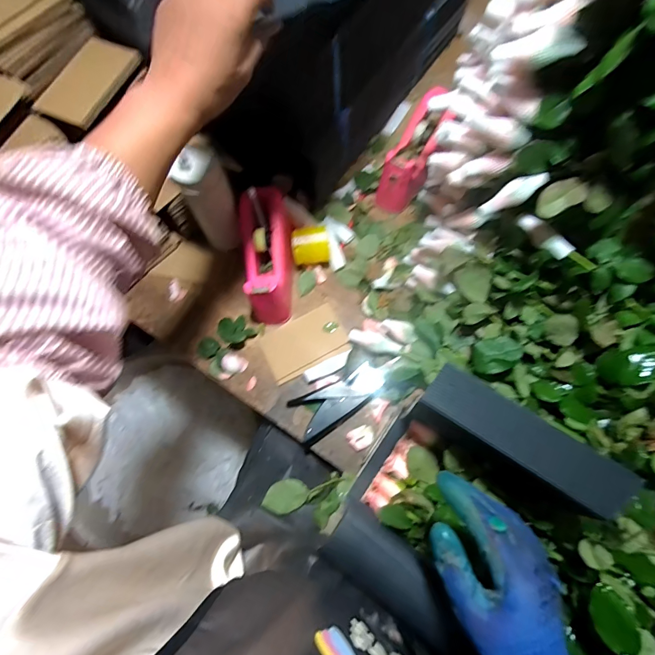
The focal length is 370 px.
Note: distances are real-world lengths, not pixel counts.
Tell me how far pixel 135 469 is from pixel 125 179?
1004 millimetres

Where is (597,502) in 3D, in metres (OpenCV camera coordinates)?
(0.266, 0.173, 0.363)

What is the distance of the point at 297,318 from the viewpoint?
2.059 feet

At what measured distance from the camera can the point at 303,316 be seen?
2.060 ft

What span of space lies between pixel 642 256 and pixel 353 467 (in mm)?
482

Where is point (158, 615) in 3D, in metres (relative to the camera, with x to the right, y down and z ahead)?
(-0.105, 0.179, 0.229)

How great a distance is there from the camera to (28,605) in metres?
0.176

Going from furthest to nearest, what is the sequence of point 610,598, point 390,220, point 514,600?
point 390,220, point 610,598, point 514,600

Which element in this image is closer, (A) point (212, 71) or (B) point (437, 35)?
(A) point (212, 71)

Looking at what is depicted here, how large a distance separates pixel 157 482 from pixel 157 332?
1.974 ft

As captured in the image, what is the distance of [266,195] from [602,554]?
0.681 metres

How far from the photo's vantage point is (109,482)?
1.054 meters

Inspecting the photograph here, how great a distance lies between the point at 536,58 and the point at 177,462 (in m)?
1.111

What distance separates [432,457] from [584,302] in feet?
0.949

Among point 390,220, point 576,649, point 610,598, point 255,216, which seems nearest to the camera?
point 610,598

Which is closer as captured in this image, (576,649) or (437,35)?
(576,649)

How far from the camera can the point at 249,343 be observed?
2.014ft

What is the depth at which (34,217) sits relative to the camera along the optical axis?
23.7 centimetres

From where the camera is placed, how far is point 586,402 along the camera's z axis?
50.6 cm

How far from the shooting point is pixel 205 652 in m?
0.224

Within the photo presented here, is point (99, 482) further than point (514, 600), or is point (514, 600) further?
point (99, 482)

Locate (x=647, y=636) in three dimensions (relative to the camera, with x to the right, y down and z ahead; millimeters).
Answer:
(362, 350, 418)

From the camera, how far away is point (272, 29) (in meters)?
0.340
